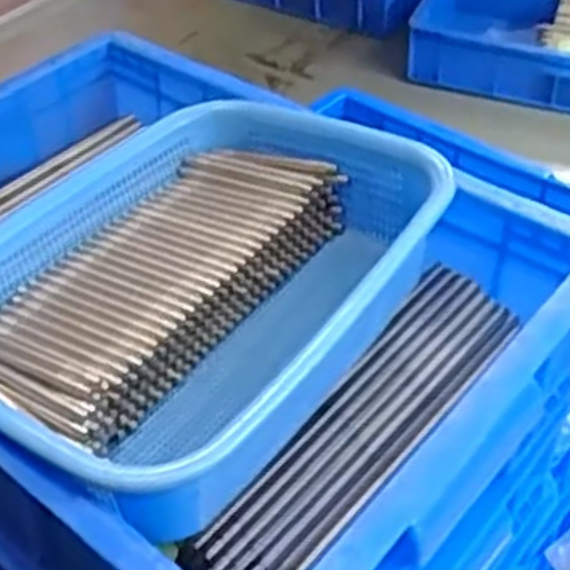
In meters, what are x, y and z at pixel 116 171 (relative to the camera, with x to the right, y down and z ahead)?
(-0.106, -0.072, 0.591)

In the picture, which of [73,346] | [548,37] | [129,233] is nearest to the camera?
[73,346]

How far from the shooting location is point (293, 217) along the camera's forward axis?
58.5 cm

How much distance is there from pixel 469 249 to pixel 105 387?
0.230 meters

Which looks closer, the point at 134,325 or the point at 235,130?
the point at 134,325

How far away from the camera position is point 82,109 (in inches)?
27.30

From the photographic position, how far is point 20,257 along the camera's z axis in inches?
21.07

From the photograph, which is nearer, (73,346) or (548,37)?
(73,346)

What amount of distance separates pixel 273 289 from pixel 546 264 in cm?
15.7

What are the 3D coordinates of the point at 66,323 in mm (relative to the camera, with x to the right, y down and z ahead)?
(-119, 21, 519)

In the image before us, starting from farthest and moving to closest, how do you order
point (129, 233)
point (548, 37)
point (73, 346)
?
point (548, 37)
point (129, 233)
point (73, 346)

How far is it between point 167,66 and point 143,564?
0.393m

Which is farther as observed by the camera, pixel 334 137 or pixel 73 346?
pixel 334 137

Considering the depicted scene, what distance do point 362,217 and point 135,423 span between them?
19.7cm

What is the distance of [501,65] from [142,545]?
1306 mm

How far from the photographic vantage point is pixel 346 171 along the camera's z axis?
59.1 cm

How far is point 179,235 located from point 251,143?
0.085 m

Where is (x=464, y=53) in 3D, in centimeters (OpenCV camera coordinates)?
(29.2, -37.8, 155.2)

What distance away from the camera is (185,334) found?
1.727 feet

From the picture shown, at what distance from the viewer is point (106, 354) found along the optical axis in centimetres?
49.4

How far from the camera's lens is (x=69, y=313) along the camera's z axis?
525mm

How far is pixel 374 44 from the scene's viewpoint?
168.8 centimetres

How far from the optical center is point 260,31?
5.945 feet
